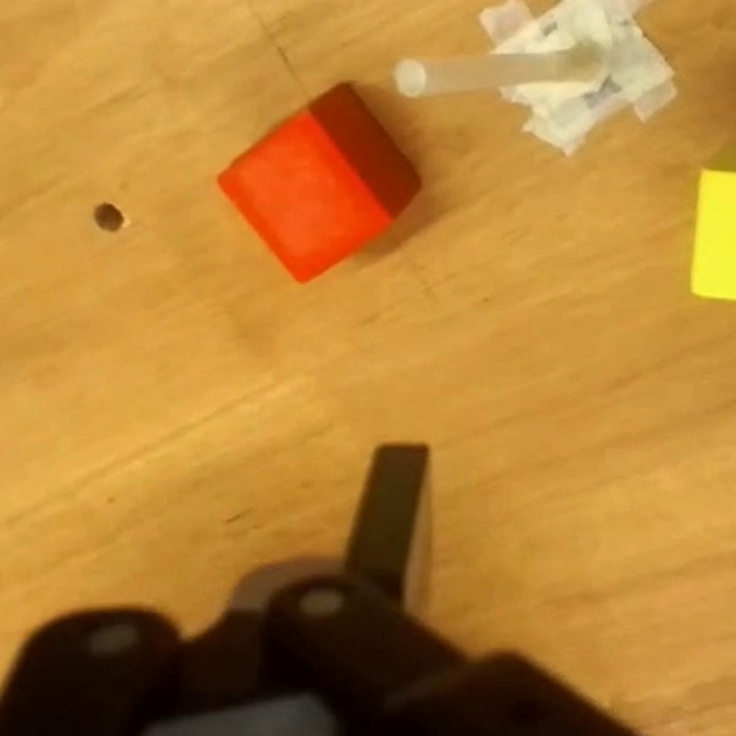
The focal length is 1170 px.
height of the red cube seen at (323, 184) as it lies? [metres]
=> approx. 0.029 metres
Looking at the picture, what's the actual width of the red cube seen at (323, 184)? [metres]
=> approx. 0.045 metres
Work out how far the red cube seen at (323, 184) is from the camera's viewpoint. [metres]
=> approx. 0.309 metres
